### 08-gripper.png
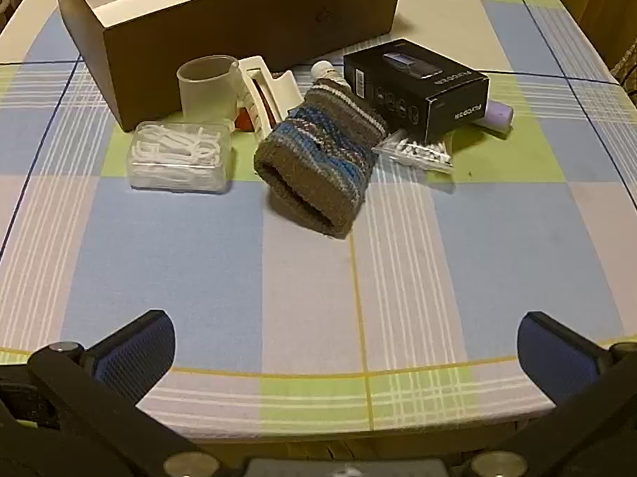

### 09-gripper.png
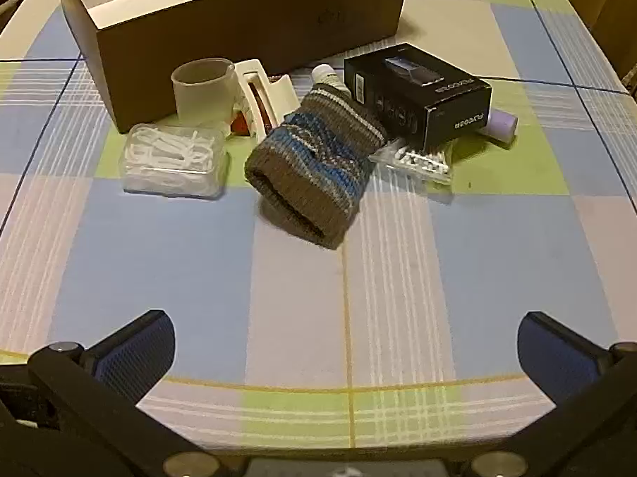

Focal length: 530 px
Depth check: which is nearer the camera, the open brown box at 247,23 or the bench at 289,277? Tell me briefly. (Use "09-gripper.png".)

The bench sits closer.

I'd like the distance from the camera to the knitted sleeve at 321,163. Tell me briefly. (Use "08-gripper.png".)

Estimated at 42.2 cm.

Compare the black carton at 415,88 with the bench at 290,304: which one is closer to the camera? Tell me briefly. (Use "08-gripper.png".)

Looks like the bench.

